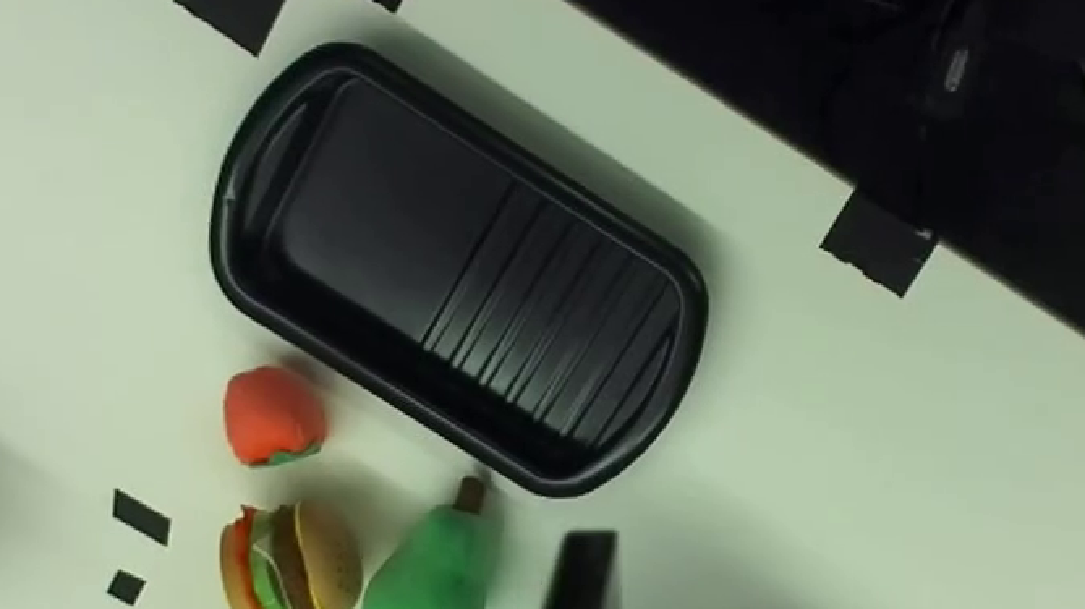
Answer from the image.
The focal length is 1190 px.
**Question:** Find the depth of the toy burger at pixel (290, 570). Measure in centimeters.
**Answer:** 65 cm.

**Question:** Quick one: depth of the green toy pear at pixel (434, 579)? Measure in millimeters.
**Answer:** 638 mm.

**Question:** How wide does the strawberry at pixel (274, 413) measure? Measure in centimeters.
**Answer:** 5 cm.

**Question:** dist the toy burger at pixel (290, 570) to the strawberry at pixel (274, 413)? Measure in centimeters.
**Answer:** 9 cm.

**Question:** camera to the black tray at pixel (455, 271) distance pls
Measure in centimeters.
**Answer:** 64 cm.

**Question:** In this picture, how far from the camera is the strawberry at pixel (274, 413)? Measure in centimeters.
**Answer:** 64 cm.

